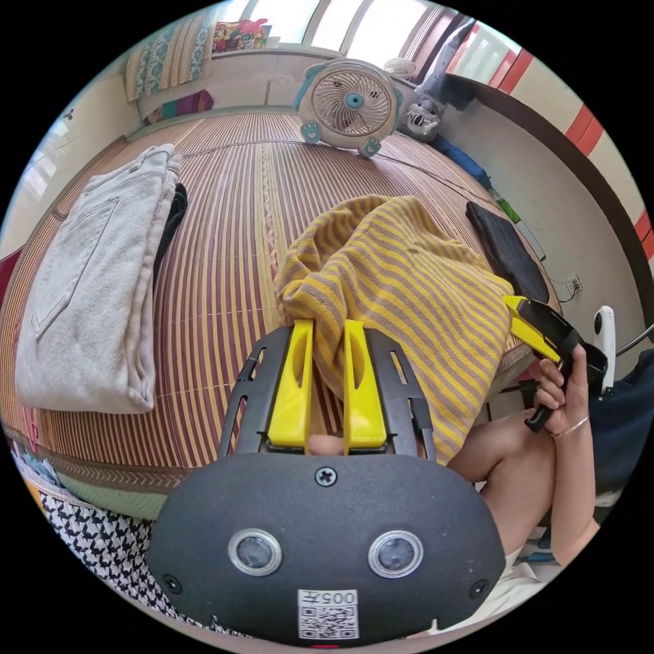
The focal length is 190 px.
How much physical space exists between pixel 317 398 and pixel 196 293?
16.6 cm

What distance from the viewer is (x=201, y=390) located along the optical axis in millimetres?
147

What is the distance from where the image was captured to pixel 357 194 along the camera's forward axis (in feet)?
0.995

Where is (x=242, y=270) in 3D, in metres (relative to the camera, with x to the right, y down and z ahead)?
(-0.098, -0.069, 0.196)

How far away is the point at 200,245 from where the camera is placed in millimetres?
190

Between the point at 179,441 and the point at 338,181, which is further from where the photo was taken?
the point at 338,181

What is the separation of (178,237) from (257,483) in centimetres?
28.6

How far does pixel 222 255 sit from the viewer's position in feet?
0.636

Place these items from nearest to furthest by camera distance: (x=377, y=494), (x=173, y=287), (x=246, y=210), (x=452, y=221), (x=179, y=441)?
1. (x=377, y=494)
2. (x=179, y=441)
3. (x=173, y=287)
4. (x=246, y=210)
5. (x=452, y=221)

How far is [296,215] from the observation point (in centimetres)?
24.4

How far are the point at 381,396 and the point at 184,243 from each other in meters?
0.273

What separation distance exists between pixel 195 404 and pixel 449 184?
93.6 cm

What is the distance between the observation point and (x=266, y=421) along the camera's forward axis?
0.066 metres

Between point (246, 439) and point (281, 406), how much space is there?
0.019m

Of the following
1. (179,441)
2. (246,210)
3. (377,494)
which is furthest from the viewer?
(246,210)

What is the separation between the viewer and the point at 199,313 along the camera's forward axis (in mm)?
167

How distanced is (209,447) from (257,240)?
23.2cm

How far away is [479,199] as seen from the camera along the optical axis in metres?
0.577

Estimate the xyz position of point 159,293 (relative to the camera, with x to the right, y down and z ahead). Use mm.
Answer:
(-192, -43, 162)

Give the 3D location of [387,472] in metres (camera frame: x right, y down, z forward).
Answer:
(0.017, 0.042, 0.047)

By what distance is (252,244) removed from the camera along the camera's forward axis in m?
0.210

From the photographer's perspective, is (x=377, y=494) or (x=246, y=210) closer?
(x=377, y=494)

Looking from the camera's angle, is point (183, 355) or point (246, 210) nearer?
point (183, 355)
